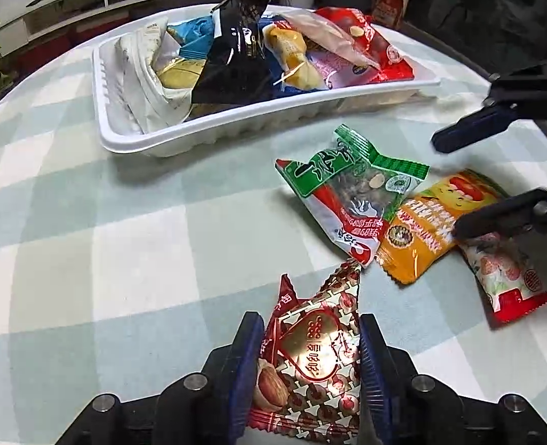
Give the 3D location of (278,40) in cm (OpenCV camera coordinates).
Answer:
(0.0, -14.7, 22.3)

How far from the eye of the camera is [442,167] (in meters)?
0.20

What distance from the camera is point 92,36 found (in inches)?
57.07

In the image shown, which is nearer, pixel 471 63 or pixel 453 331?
pixel 453 331

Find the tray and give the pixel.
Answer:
(156, 147)

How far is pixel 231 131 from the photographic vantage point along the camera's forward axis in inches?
7.78

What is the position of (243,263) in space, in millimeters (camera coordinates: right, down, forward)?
(-14, 19, 147)

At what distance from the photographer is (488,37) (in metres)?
1.68

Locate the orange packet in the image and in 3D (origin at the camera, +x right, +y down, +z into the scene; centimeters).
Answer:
(420, 233), at (7.8, 0.5, 15.4)

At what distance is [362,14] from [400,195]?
0.22 metres

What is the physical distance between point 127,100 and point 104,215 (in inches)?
3.38

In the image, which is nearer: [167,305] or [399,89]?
[167,305]

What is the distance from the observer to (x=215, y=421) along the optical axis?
6.4cm

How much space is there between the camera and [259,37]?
19.2 cm

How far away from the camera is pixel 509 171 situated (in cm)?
21.3

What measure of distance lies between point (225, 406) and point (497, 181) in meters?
0.25

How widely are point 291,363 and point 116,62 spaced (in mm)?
273

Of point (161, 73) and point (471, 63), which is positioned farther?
point (471, 63)

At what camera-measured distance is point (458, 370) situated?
11.6 centimetres
